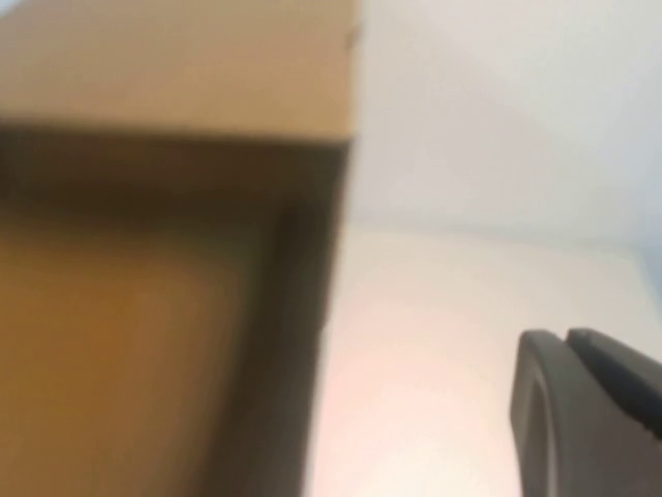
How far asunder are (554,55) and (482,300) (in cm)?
26.5

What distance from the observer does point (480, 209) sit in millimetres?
768

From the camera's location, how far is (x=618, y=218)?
751mm

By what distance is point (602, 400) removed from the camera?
87mm

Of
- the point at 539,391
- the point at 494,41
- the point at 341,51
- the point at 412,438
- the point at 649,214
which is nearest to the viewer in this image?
the point at 539,391

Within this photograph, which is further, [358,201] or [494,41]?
[358,201]

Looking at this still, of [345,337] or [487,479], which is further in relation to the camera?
[345,337]

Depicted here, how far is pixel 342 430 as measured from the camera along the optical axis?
1.790 feet

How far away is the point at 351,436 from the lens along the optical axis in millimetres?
541

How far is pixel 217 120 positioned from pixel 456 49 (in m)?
0.356

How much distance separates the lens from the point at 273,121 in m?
0.380

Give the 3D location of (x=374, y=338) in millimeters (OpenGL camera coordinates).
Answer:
(53, -84, -637)

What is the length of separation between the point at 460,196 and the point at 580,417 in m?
0.697

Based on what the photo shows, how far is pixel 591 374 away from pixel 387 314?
0.575m

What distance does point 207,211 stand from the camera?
518 millimetres

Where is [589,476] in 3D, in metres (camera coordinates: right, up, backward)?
(0.028, -0.024, -0.067)

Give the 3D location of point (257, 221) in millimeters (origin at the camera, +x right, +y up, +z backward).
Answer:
(-54, 28, -513)

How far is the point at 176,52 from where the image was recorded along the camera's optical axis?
43.5 centimetres

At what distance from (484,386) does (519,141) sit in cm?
28.2

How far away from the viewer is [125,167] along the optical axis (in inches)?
18.92

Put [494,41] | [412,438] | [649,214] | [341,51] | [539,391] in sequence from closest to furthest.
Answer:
[539,391]
[341,51]
[412,438]
[494,41]
[649,214]

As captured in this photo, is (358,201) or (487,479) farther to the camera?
(358,201)

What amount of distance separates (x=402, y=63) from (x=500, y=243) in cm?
26.2
